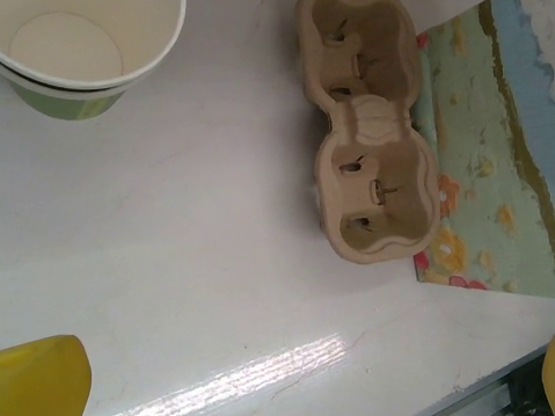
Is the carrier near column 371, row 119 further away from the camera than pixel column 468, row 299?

no

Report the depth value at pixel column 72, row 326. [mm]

293 millimeters

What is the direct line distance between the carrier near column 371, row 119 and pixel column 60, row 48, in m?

0.212 meters

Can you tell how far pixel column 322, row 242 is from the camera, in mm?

370 millimeters

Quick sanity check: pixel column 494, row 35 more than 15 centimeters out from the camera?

yes

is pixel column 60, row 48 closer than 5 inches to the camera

no

